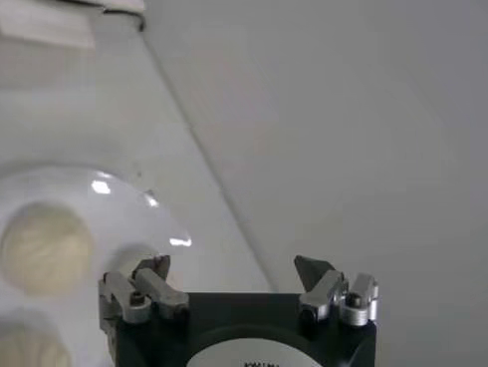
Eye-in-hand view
depth of the baozi
I need it in metres.
0.317
More than 0.1 meters wide: is that true of the baozi? True or false?
false
